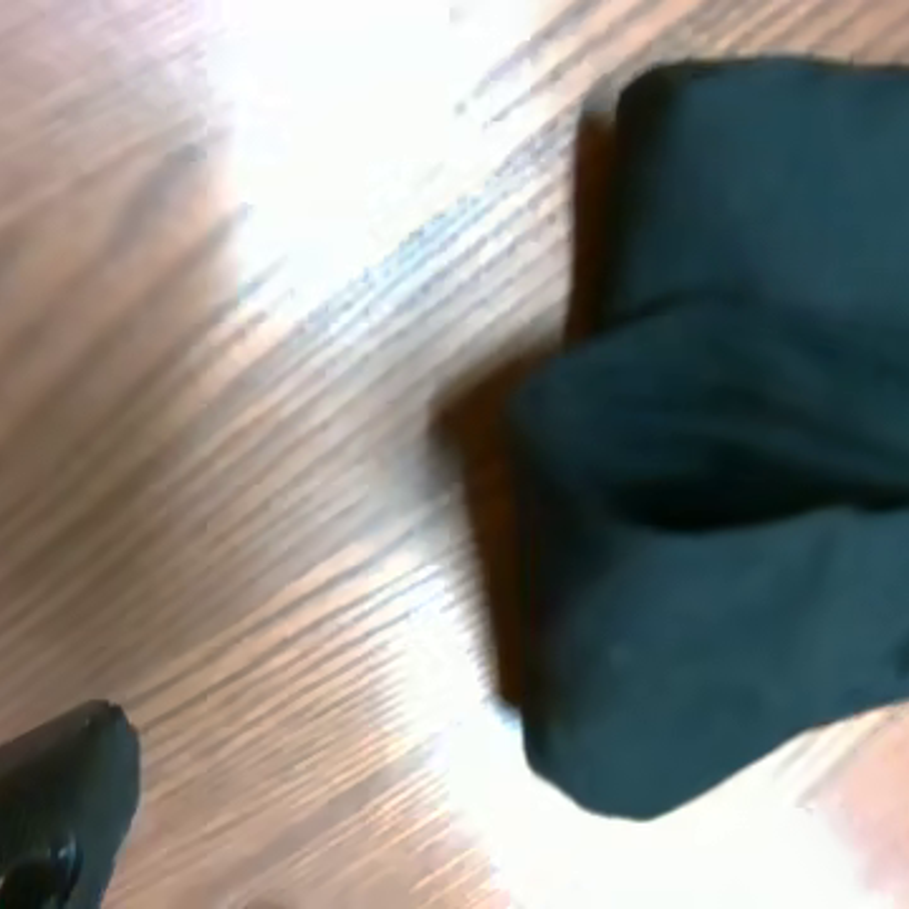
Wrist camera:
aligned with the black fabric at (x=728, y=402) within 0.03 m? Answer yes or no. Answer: No
